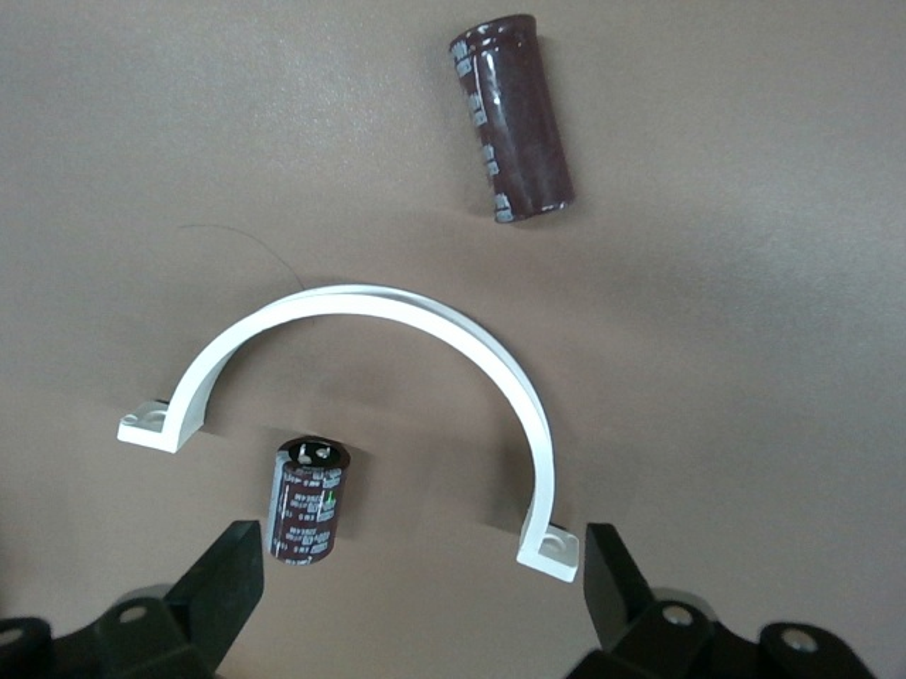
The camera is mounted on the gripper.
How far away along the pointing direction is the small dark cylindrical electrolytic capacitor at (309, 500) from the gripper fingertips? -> roughly 5.6 centimeters
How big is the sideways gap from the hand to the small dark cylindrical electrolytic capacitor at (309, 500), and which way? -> left by 5.0 centimeters
